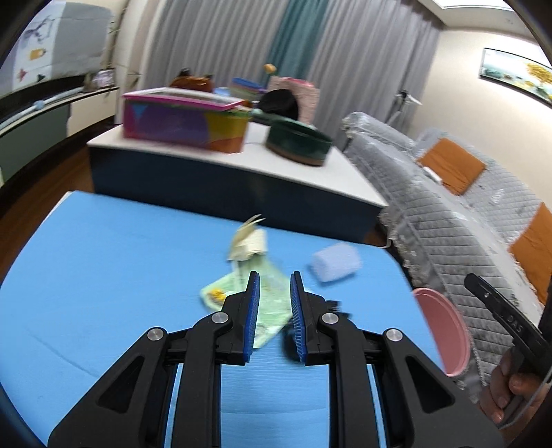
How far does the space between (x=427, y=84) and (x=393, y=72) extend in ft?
1.538

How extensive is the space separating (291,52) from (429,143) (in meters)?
1.516

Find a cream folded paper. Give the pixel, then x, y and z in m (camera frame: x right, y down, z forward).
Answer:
(248, 241), at (-0.038, 0.024, 0.295)

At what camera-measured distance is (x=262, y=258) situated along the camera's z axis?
1.020ft

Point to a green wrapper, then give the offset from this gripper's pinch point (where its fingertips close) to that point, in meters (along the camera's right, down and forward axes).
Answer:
(273, 303), offset (-0.004, 0.065, 0.125)

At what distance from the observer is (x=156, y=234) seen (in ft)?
0.947

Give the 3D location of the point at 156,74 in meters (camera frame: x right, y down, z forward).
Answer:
(-1.214, -1.519, 1.480)

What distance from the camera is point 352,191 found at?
0.379 meters

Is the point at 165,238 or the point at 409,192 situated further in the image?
the point at 409,192

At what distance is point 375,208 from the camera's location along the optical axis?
1.256ft

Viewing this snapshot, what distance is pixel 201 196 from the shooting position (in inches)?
13.46

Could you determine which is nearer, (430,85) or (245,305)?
(245,305)

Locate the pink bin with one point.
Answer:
(445, 331)

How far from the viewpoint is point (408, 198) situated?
912 mm

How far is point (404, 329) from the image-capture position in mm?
275

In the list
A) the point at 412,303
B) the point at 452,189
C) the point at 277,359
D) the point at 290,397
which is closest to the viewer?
the point at 290,397

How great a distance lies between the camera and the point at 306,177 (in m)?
0.359

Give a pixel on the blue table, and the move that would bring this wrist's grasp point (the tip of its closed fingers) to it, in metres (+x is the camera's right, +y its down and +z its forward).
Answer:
[104,276], offset (-0.222, 0.032, 0.071)

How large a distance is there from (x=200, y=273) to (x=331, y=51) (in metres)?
2.269

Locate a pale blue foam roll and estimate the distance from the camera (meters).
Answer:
(335, 264), 0.307 meters

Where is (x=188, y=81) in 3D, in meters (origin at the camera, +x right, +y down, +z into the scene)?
(-0.191, -0.313, 0.356)

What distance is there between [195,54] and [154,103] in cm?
195.5
